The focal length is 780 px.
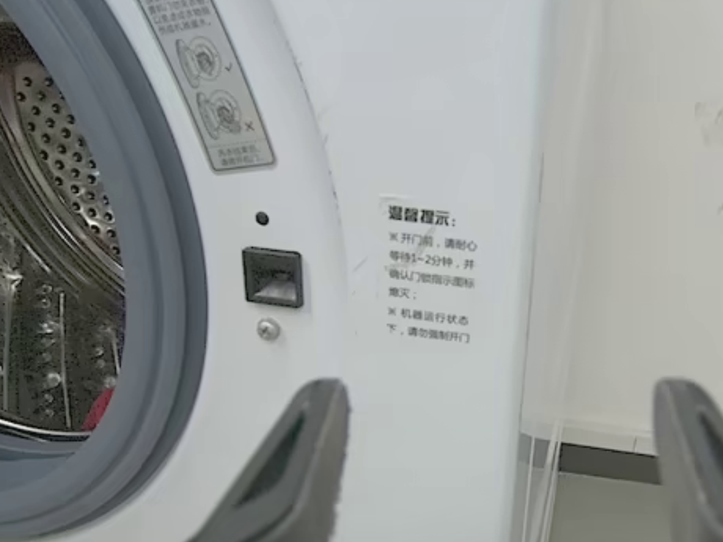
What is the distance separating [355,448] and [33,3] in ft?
0.63

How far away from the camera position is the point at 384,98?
246 mm

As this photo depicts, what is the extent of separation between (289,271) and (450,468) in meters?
0.10

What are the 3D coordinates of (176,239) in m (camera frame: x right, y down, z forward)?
(-0.069, -0.011, 0.311)

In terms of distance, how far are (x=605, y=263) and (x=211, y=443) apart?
2.041 feet

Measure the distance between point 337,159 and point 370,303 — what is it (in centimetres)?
5.0

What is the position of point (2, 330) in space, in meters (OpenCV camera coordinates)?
(-0.306, 0.054, 0.718)

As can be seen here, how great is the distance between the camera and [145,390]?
342mm

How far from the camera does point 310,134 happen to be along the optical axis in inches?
10.96

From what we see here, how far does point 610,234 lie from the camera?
33.34 inches

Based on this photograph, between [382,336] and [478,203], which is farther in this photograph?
[382,336]

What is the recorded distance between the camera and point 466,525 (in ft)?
0.96

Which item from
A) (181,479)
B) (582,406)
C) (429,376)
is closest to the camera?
(429,376)

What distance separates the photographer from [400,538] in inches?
12.06

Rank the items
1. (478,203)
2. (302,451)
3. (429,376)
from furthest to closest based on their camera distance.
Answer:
(429,376)
(478,203)
(302,451)

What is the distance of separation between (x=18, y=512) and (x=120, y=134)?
21.1cm

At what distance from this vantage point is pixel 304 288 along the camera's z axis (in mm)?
302

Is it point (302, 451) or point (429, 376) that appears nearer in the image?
point (302, 451)

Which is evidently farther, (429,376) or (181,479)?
(181,479)

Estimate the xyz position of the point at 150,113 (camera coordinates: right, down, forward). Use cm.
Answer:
(-7.4, -5.5, 29.9)

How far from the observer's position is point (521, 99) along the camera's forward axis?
232mm

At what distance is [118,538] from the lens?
39.0 cm

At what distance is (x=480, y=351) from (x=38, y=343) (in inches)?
21.90
